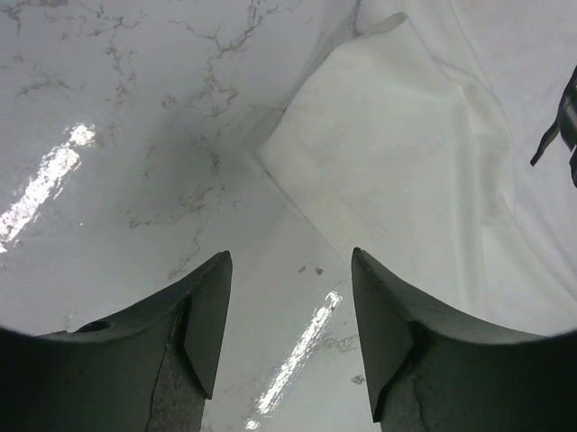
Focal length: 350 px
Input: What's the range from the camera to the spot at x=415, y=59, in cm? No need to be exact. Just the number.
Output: 22
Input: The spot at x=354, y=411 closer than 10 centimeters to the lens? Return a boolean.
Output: false
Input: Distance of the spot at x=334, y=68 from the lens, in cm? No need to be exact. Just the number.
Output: 20
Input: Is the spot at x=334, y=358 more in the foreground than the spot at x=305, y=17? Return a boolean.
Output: false
